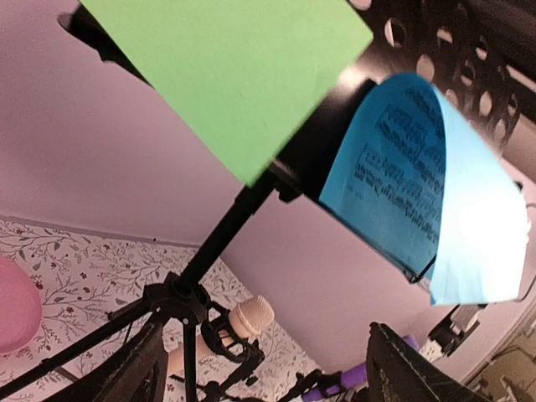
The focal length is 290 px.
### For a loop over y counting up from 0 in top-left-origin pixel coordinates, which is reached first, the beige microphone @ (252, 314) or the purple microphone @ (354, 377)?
the beige microphone

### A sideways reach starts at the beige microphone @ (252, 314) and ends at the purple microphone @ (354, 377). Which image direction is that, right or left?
right

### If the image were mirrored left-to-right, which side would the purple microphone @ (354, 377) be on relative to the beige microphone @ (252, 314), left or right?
left

